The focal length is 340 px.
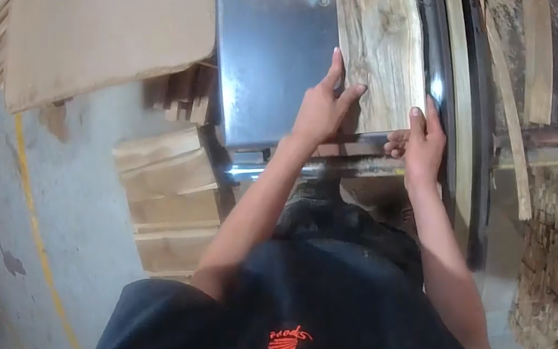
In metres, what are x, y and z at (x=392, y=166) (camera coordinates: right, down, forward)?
(0.210, -0.013, 0.598)

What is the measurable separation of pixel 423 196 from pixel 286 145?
215 millimetres

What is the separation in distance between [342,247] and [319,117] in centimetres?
19.0

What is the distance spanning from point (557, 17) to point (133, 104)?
1731mm

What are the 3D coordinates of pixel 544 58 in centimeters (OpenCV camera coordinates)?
(46.7, -20.1, 42.8)

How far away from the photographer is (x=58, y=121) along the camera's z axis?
163.3cm

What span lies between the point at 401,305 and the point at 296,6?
0.50 m

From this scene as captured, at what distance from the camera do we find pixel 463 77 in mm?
449

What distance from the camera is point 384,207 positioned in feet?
4.46

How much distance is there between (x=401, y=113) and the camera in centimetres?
52.4

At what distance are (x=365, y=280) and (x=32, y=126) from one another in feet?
7.06

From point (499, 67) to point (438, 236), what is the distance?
325 millimetres

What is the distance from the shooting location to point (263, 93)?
23.32 inches

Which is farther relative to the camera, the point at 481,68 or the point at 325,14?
the point at 325,14

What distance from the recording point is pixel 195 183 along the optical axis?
4.396 feet

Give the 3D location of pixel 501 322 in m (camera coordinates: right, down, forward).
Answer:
(1.032, 0.722, 1.221)

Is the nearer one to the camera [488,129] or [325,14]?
[488,129]

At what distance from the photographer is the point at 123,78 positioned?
66.1 cm

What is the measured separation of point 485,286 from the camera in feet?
4.10

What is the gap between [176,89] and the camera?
1.32 metres
